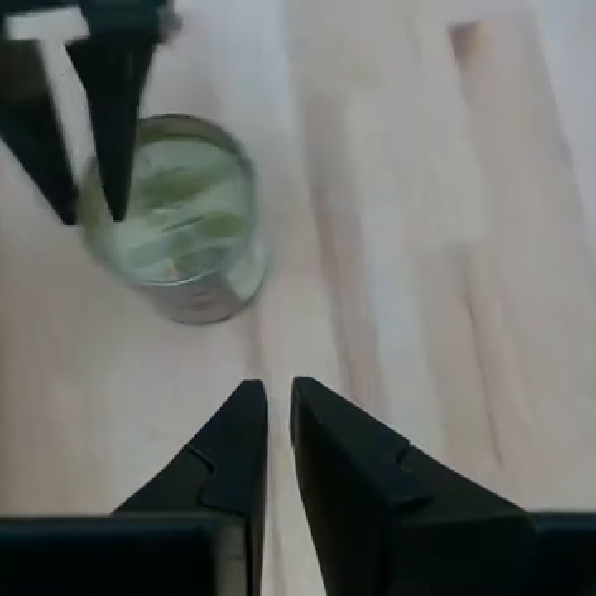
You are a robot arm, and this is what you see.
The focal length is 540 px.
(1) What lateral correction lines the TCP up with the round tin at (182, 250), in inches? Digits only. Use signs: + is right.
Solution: -1.0
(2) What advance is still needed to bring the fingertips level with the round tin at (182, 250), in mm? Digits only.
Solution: 110
